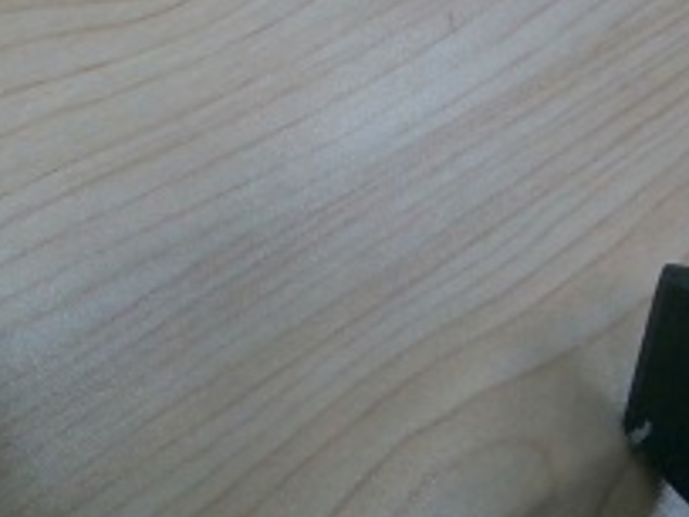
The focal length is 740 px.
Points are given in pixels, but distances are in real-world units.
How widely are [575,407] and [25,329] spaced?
0.246 feet

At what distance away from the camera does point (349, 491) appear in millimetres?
94

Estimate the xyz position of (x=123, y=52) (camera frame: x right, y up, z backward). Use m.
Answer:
(-0.037, 0.034, -0.117)

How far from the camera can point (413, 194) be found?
4.52 inches

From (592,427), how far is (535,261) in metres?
0.02

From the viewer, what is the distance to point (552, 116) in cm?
12.5

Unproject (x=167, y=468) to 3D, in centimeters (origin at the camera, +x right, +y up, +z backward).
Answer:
(-2.3, -2.7, -9.1)

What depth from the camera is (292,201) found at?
0.362 feet

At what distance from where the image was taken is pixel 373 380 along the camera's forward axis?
101 mm

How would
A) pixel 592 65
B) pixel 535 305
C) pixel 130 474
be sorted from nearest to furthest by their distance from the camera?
pixel 130 474
pixel 535 305
pixel 592 65

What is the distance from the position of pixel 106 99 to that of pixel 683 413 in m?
0.09

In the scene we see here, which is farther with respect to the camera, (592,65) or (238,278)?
(592,65)

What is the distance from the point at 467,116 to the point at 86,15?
0.07 metres

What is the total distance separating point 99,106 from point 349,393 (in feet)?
0.19

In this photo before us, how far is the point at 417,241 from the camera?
0.365ft

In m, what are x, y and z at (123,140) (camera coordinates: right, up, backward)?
(-0.034, 0.018, -0.110)

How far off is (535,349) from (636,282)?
0.02 metres

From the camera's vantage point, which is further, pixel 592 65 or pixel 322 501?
pixel 592 65

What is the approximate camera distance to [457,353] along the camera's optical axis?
0.10 meters

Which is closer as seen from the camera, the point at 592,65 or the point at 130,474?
the point at 130,474

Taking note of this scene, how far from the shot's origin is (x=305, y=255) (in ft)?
0.35

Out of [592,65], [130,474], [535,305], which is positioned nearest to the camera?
[130,474]

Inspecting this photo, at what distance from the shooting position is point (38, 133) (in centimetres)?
10.8
